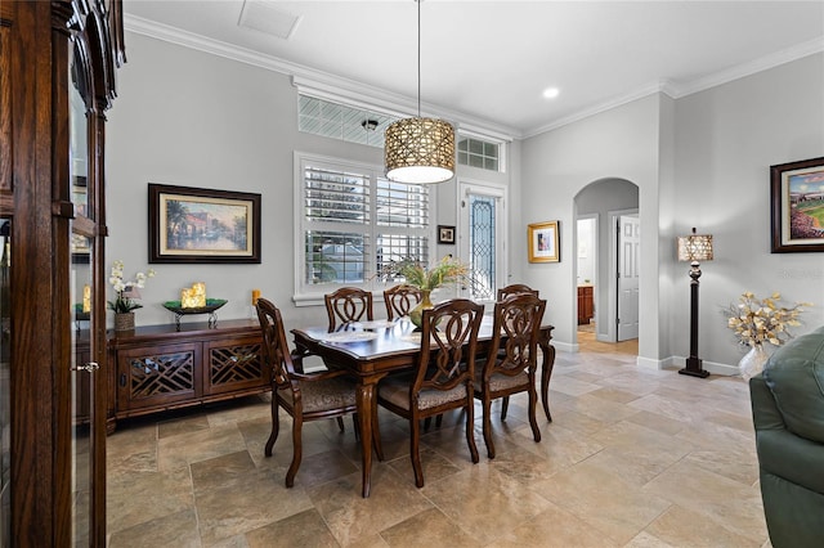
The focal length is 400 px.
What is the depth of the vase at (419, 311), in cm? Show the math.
Opposite edges: (430, 289), (414, 325)
Physical span ≈ 28.6 cm
Span in pixels = √((430 - 414)² + (325 - 289)²) = 39 px
Depth = focal length × physical span / span in pixels = 400 × 28.6 / 39 = 293.3 cm
